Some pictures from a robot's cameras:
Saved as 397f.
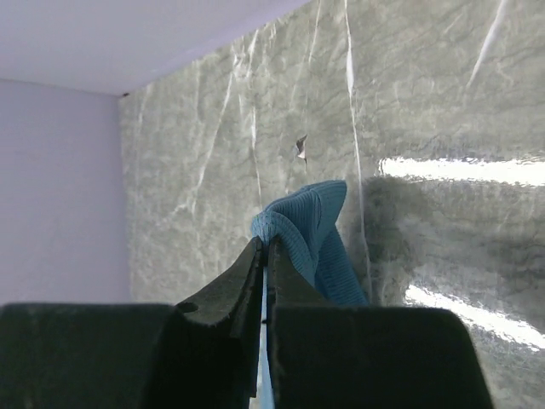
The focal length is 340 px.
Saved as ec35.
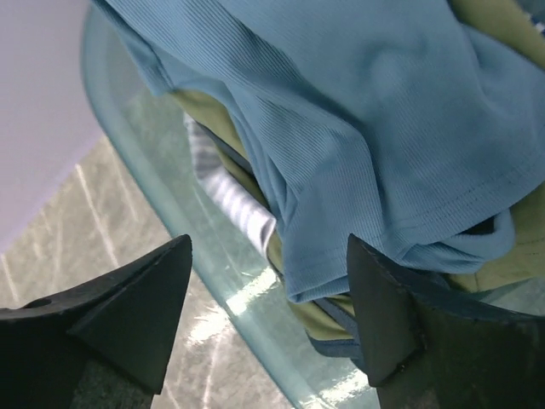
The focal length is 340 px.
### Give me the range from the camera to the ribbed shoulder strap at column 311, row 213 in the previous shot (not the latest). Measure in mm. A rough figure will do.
Looks like 157 millimeters.

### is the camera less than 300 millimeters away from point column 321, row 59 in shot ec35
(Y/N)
Y

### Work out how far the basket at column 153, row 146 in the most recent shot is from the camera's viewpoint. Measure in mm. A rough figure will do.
The camera is 308 millimeters from the basket at column 153, row 146 in the most recent shot.

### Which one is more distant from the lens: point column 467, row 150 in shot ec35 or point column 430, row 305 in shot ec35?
Point column 467, row 150 in shot ec35 is the farther one.

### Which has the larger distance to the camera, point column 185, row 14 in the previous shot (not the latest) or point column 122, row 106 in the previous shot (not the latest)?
Point column 122, row 106 in the previous shot (not the latest).

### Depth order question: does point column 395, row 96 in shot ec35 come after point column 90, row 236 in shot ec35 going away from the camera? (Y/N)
N

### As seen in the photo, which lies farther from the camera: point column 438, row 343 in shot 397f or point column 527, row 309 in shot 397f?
My answer is point column 527, row 309 in shot 397f.

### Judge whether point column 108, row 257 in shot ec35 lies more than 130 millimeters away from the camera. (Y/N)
Y

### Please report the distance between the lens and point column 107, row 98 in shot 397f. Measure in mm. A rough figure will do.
It's roughly 635 millimeters from the lens.

